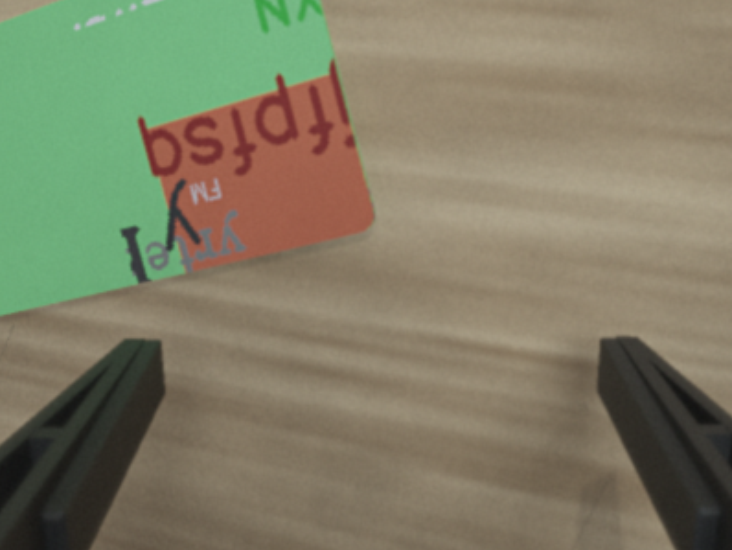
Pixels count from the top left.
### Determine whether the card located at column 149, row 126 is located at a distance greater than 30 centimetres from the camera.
no

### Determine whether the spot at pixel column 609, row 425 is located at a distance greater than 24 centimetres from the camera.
no

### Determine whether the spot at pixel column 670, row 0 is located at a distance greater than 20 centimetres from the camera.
no

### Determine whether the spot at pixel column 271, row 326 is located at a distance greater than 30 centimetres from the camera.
no

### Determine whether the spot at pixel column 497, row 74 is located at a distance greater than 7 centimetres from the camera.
yes

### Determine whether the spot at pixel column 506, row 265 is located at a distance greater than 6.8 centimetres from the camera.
yes

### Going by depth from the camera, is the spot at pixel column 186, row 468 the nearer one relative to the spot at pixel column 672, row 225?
no

